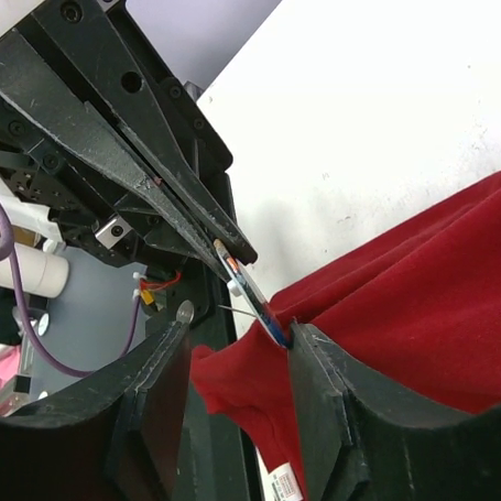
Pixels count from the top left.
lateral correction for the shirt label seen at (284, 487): right
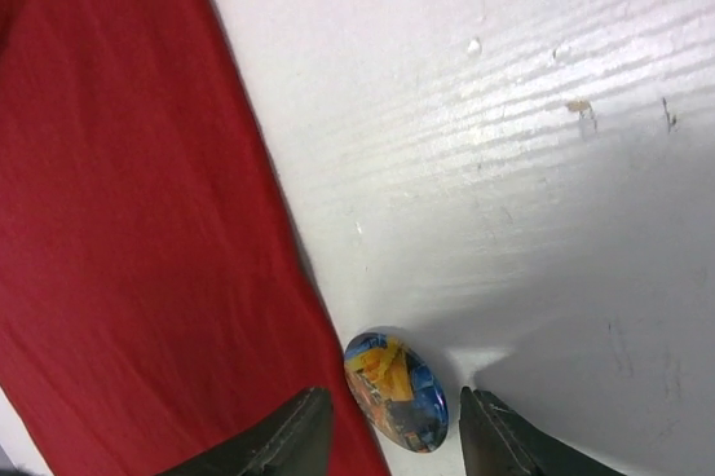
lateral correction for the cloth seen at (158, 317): left
